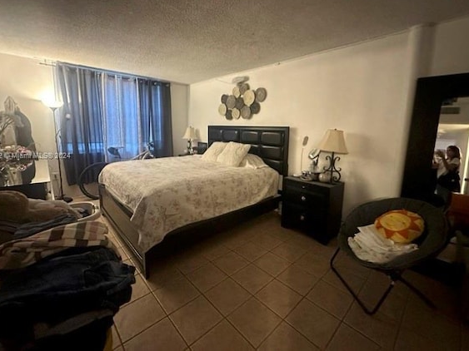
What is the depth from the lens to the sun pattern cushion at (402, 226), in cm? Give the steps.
Edges: (374, 225), (424, 225)
Actual span parallel to the image plane: about 40.1 cm
Apparent span = 424 - 374 = 50 px
Focal length: about 200 px
Distance from the camera = focal length * actual span / apparent span = 200 * 40.1 / 50 = 160.4 cm
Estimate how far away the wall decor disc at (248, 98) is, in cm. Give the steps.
Edges: (249, 89), (249, 106)
Actual span parallel to the image plane: about 30.0 cm
Apparent span = 106 - 89 = 17 px
Distance from the camera = focal length * actual span / apparent span = 200 * 30.0 / 17 = 352.9 cm
